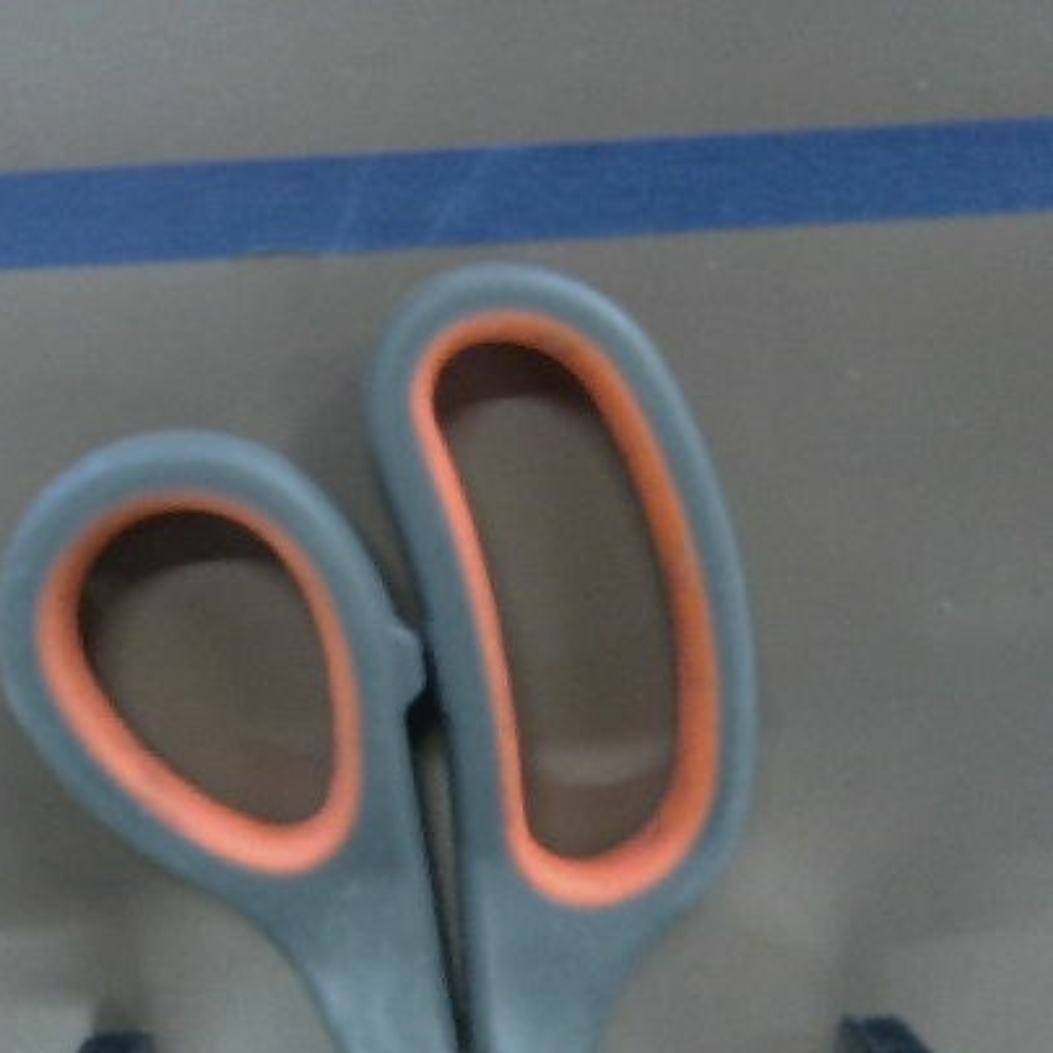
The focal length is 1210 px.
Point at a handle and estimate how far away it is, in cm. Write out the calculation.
Location: (557, 924)
Endpoints: (450, 755), (751, 709)
Size in pixels = sqrt((751 - 450)**2 + (755 - 709)**2) = 304 px
True size ~ 3.6 cm
Distance from the camera = focal length * true size / size in pixels = 1210 * 3.6 / 304 = 14.3 cm
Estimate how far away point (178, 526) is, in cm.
13.4
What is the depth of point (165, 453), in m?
0.129
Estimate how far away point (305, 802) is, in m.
0.139
